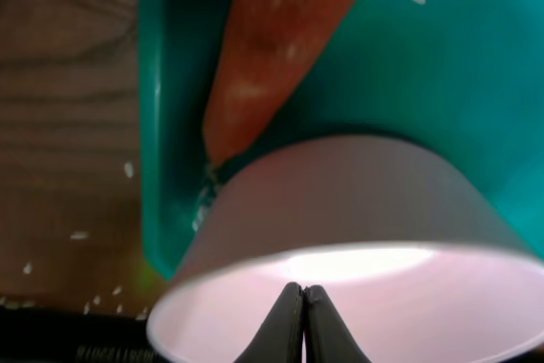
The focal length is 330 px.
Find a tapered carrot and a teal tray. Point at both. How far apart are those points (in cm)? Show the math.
Tapered carrot: pixel (278, 33), depth ≈ 6.3 cm
Teal tray: pixel (487, 79), depth ≈ 8.7 cm
Offset in the image plane ≈ 5.4 cm
Depth offset = 8.7 − 6.3 = 2.4 cm
Total distance = √(offset in the image plane² + depth offset²) = √(5.4² + 2.4²) = 5.9 cm
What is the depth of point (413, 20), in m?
0.08
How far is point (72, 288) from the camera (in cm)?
18.8
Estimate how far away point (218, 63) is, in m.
0.08
